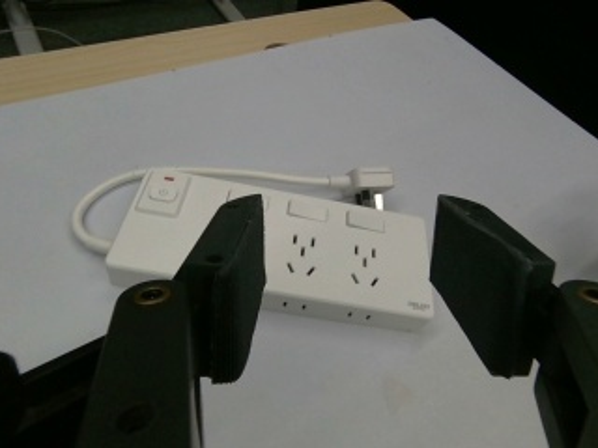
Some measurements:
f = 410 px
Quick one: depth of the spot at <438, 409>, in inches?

roughly 9.6 in

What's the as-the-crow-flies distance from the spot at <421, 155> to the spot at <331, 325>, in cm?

roughly 20.2 cm

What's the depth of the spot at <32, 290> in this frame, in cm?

roughly 26.0 cm

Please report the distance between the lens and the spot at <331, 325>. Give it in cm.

roughly 26.8 cm

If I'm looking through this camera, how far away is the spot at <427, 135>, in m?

roughly 0.405 m

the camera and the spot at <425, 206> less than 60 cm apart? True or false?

true

